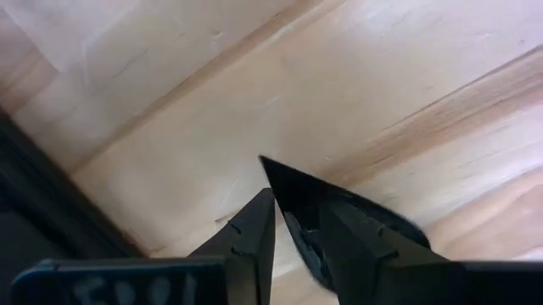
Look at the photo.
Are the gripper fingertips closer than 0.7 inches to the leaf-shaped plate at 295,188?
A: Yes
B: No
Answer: A
